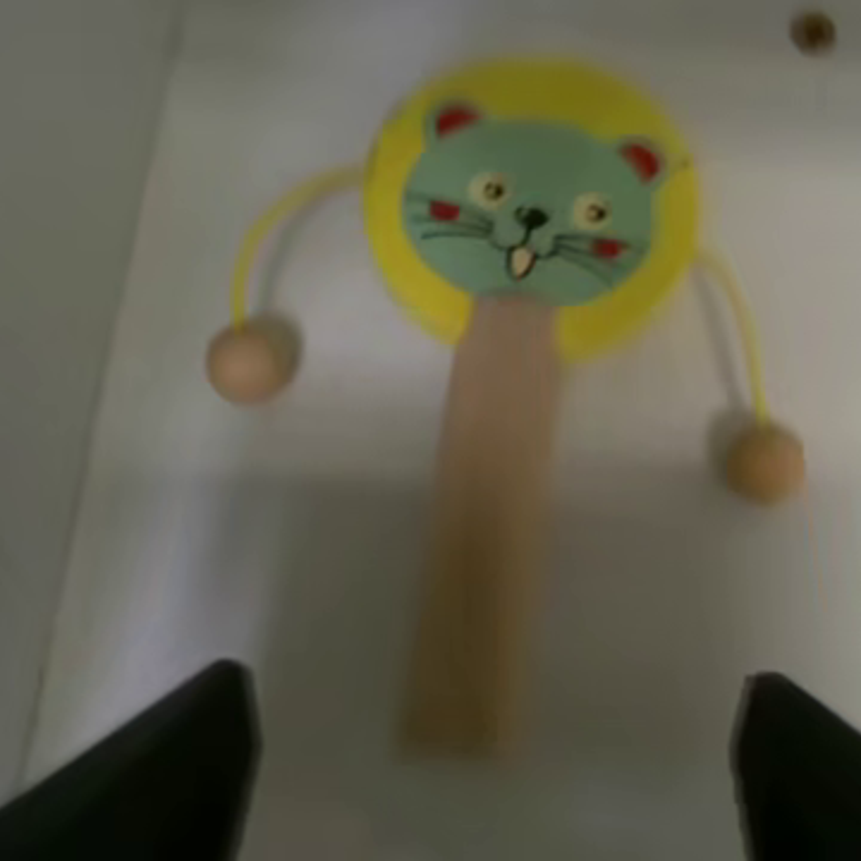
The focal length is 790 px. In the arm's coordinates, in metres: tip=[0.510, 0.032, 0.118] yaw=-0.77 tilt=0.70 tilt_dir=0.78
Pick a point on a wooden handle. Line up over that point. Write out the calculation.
Wooden handle: at (479, 551)
Going straight down, the gripper lands at: (494, 671)
Error right in the picture ≈ -0.003 m
Error up in the picture ≈ 0.017 m
Picture right, in the arm's axes = (cos(yaw), sin(yaw)) = (cos(-0.77), sin(-0.77)) = (0.718, -0.696)
Picture up, in the arm's axes = (-sin(yaw), cos(yaw)) = (0.696, 0.718)
Move = error right * picture right + error up * picture up = -0.003 * (0.718, -0.696) + 0.017 * (0.696, 0.718) = (0.010, 0.014) m
Target = tip + move = (0.510, 0.032) + (0.010, 0.014) = (0.520, 0.046) m
Distance to move = sqrt(0.010^2 + 0.014^2) = 0.017 m
Lined up before moving (within 0.02 m)? 0.017 < 0.02, so yes
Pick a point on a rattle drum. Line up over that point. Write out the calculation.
Rattle drum: at (510, 312)
Going straight down, the gripper lands at: (494, 671)
Error right in the picture ≈ 0.002 m
Error up in the picture ≈ 0.053 m
Picture right, in the arm's axes = (cos(yaw), sin(yaw)) = (cos(-0.77), sin(-0.77)) = (0.718, -0.696)
Picture up, in the arm's axes = (-sin(yaw), cos(yaw)) = (0.696, 0.718)
Move = error right * picture right + error up * picture up = 0.002 * (0.718, -0.696) + 0.053 * (0.696, 0.718) = (0.038, 0.037) m
Target = tip + move = (0.510, 0.032) + (0.038, 0.037) = (0.548, 0.069) m
Distance to move = sqrt(0.038^2 + 0.037^2) = 0.053 m
Lined up before moving (within 0.02 m)? 0.053 >= 0.02, so no
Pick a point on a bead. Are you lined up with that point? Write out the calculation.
Bead: at (252, 362)
Going straight down, the gripper lands at: (494, 671)
Error right in the picture ≈ -0.037 m
Error up in the picture ≈ 0.044 m
Picture right, in the arm's axes = (cos(yaw), sin(yaw)) = (cos(-0.77), sin(-0.77)) = (0.718, -0.696)
Picture up, in the arm's axes = (-sin(yaw), cos(yaw)) = (0.696, 0.718)
Move = error right * picture right + error up * picture up = -0.037 * (0.718, -0.696) + 0.044 * (0.696, 0.718) = (0.004, 0.057) m
Target = tip + move = (0.510, 0.032) + (0.004, 0.057) = (0.514, 0.089) m
Distance to move = sqrt(0.004^2 + 0.057^2) = 0.057 m
Lined up (within 0.02 m)? 0.057 >= 0.02, so no
